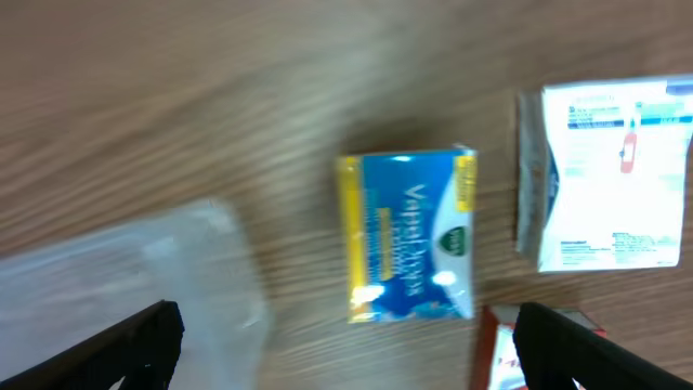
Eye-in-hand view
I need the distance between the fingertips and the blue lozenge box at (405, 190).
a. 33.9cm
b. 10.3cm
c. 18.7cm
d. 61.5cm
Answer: b
